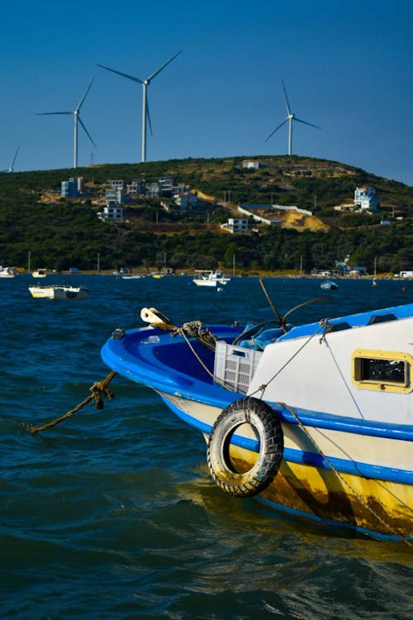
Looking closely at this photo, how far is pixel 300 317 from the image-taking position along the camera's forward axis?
106 feet

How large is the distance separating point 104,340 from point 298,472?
55.2 ft

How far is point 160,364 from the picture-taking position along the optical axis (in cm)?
988

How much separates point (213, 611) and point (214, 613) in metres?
0.04

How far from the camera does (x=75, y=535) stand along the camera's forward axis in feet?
25.1

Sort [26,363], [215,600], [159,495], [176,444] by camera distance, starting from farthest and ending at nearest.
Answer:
[26,363], [176,444], [159,495], [215,600]

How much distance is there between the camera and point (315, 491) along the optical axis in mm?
7750

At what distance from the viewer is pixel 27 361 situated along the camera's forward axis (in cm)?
1866

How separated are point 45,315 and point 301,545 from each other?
99.4ft

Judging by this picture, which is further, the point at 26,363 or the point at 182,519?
the point at 26,363

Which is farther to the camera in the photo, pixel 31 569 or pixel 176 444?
pixel 176 444

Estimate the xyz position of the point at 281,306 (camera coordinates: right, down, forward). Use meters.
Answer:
(4.53, -0.23, 47.69)

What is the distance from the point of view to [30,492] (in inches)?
346

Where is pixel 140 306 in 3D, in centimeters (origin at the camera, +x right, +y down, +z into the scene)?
(-390, -22, 4672)

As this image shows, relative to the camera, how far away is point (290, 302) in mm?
52375

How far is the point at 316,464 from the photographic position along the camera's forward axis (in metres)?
7.50

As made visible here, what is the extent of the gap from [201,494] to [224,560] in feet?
6.11

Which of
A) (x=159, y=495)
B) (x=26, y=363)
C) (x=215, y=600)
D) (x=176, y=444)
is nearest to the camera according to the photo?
(x=215, y=600)

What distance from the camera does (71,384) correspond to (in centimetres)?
1530

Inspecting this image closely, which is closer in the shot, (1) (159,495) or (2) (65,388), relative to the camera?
(1) (159,495)

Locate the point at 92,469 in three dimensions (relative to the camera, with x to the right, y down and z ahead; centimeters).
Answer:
(-141, 199, 979)

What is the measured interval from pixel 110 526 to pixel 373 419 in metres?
2.88

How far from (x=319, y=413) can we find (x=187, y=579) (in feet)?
6.29
